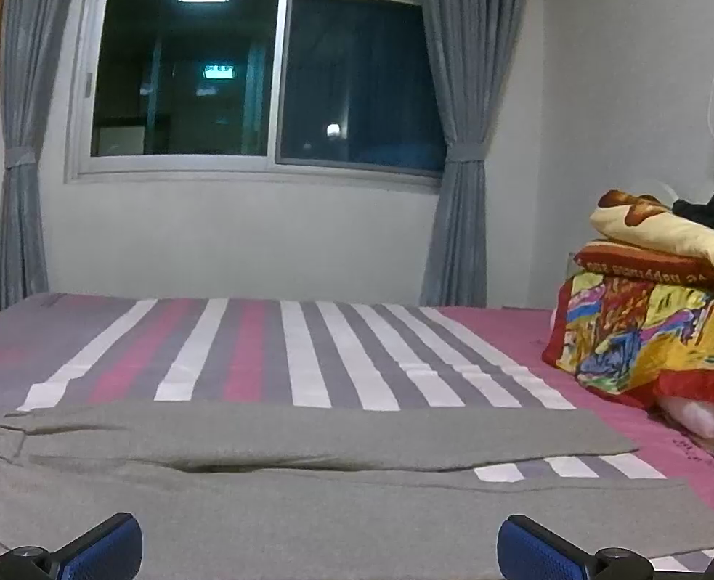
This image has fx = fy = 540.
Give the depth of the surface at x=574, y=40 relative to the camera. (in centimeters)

About 208.4 centimeters

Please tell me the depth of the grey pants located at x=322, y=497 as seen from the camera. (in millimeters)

About 493 millimeters

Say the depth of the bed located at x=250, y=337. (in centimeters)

About 111.5 centimeters

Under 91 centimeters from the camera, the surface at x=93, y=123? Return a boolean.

False

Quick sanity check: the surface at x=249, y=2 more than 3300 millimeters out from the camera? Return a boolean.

False

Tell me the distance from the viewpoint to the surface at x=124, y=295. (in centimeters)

About 211.7 centimeters

